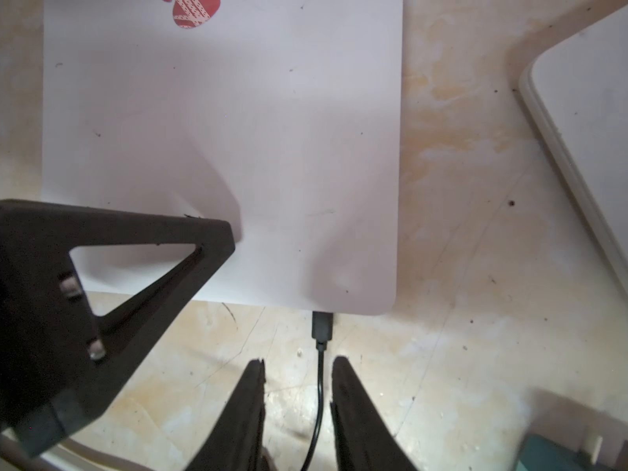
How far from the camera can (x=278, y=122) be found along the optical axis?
0.13m

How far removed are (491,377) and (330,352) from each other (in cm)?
7.7

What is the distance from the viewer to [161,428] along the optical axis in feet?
0.52

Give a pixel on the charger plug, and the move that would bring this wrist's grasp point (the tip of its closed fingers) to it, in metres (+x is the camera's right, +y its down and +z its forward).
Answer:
(323, 326), offset (0.011, -0.006, 0.039)

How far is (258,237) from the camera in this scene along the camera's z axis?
0.441ft

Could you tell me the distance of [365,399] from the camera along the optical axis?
79 millimetres

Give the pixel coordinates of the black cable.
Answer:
(319, 391)

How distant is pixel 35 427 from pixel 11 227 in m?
0.05

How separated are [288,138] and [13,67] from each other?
0.711ft

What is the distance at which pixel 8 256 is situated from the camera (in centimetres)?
6.2

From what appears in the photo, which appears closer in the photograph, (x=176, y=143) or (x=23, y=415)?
(x=23, y=415)

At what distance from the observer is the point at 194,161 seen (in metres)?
0.14

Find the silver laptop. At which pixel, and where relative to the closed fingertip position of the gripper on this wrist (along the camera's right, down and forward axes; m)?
(221,155), offset (-0.042, -0.089, 0.040)

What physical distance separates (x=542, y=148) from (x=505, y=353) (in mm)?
92

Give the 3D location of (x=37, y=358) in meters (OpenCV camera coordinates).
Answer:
(-0.076, 0.032, 0.067)

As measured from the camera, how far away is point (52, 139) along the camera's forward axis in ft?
0.50

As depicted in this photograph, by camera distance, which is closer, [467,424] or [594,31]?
[594,31]

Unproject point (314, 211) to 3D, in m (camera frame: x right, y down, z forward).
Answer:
(0.000, -0.011, 0.130)

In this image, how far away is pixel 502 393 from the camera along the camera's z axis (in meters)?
0.14

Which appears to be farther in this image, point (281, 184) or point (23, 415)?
point (281, 184)
